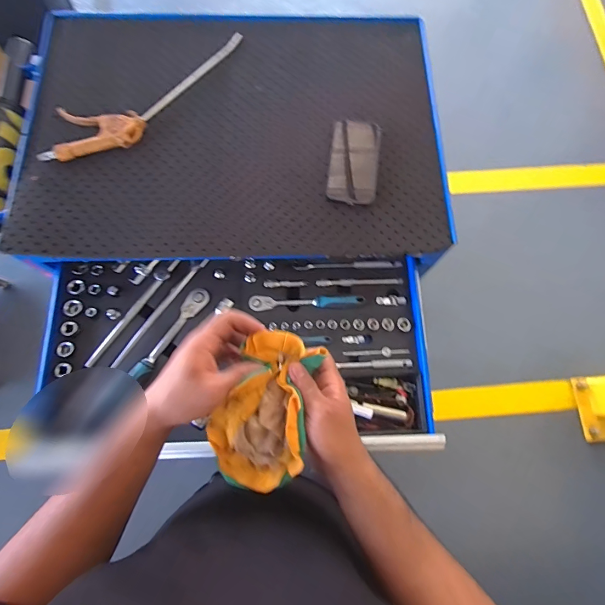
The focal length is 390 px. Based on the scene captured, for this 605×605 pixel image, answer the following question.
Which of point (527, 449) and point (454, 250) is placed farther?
point (454, 250)

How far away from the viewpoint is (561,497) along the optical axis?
1578 millimetres

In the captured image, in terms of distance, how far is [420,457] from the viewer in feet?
5.529

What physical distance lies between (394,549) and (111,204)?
0.597 meters

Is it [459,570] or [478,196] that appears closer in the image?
[459,570]

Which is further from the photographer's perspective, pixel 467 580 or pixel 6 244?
pixel 6 244

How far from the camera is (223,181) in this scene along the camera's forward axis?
0.622 meters

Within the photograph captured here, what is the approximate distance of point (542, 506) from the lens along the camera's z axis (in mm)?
1593

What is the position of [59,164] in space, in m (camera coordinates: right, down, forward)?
(-0.388, -0.220, 0.620)

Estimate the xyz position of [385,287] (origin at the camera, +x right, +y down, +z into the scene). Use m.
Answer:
(0.143, -0.026, 0.665)

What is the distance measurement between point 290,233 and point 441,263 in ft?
6.363

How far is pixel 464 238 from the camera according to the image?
2.302 meters

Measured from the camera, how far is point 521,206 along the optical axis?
2063mm

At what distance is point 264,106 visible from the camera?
66.2cm

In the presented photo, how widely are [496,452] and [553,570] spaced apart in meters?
0.484

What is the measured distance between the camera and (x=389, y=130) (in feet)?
2.184

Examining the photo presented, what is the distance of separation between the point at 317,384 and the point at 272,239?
10.24 inches

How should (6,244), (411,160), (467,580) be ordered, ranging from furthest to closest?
(411,160), (6,244), (467,580)

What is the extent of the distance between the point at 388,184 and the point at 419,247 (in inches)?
4.67

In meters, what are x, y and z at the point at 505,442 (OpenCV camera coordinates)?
(0.858, 0.590, 1.633)

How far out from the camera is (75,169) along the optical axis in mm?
620

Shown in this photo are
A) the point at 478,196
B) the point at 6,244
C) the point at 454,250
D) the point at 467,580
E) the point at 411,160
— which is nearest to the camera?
the point at 467,580

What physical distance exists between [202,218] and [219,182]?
70mm
